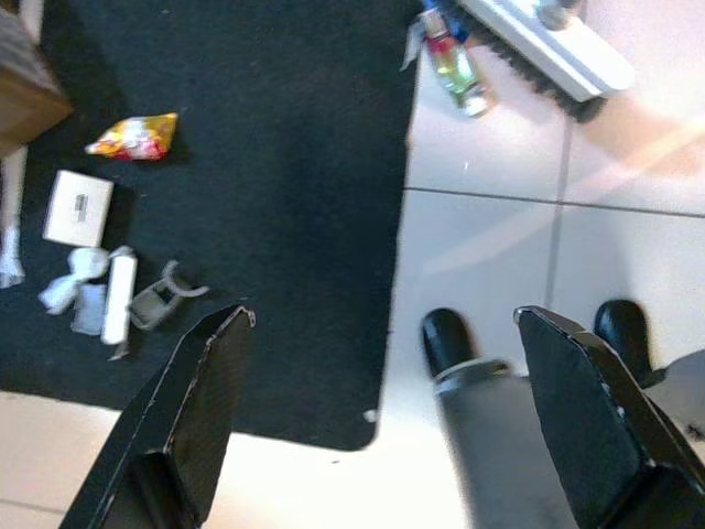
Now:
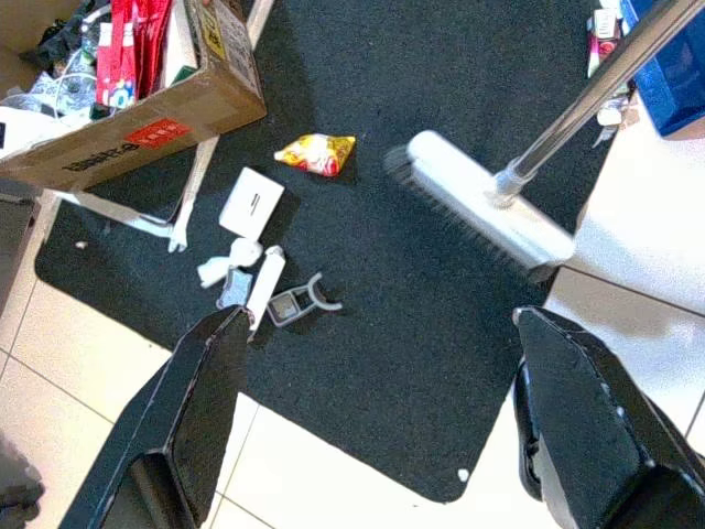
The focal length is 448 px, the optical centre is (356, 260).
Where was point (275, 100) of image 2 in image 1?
[80, 93]
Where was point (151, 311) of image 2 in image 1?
[0, 358]
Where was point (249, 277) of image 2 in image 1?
[102, 288]
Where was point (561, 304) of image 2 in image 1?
[416, 226]
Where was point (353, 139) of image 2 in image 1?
[174, 115]
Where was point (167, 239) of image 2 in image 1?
[1, 275]
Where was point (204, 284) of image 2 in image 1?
[54, 311]
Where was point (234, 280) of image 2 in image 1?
[86, 296]
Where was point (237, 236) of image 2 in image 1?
[73, 247]
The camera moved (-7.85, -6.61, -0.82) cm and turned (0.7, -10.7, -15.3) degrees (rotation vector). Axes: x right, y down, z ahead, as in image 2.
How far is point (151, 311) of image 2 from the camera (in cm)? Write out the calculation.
Match in image 1: (0, 358)
Lens distortion: small
With the camera's turn undone = (0, 358) rotated by (-0.7, 10.7, 15.3) degrees = (107, 276)
Disparity in x = 107 − 151 = -44 px
Pixels from centre = 107 − 356 = -249 px
Depth = (focal length × move right − pixels from centre × move ahead) / disparity = (448 × (-7.85) − (-249) × (-0.82)) / (-44) = (-3516.8 − 204.18) / (-44) = -3720.98 / (-44) = 84.6 cm
